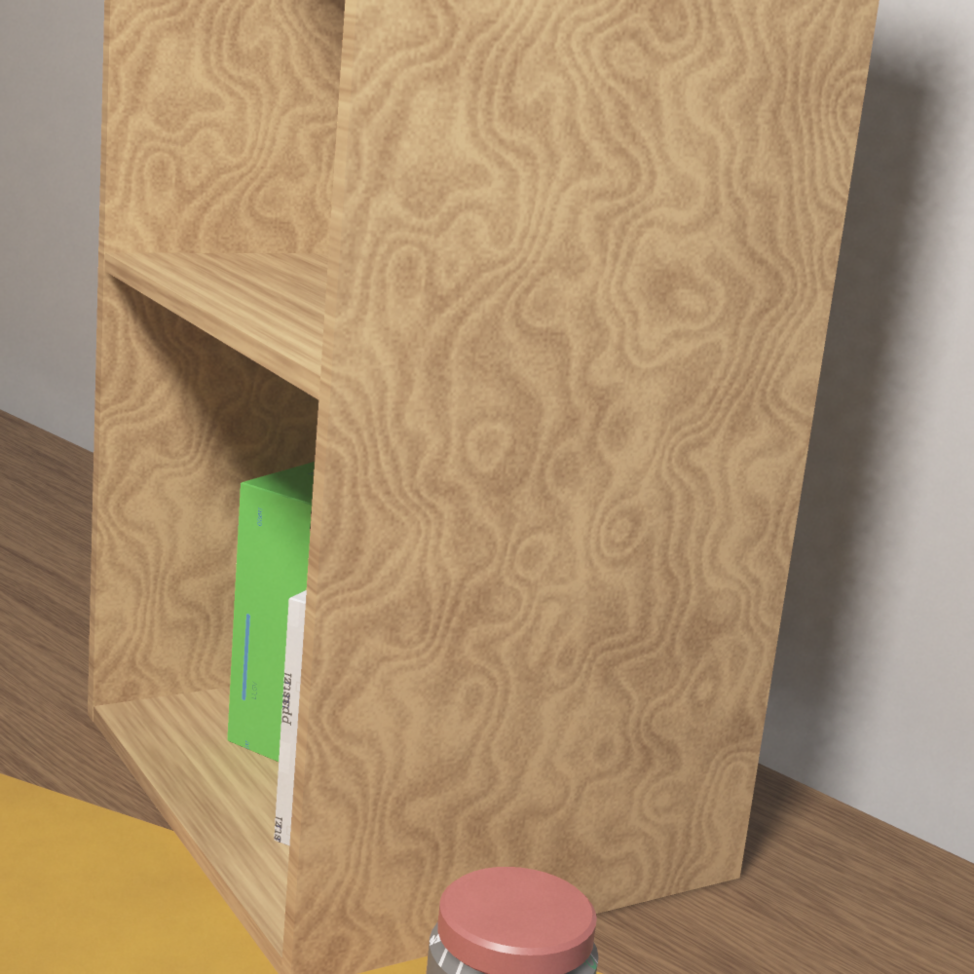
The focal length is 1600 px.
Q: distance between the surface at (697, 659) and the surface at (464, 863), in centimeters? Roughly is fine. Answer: 16 cm.
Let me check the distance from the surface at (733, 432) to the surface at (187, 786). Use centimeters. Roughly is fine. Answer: 39 cm.
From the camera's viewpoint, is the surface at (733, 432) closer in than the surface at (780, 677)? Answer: Yes.
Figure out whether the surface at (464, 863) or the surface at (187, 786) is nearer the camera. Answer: The surface at (464, 863).
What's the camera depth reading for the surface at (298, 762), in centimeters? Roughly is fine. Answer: 75 cm.
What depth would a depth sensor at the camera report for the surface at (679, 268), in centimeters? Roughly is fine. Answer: 77 cm.
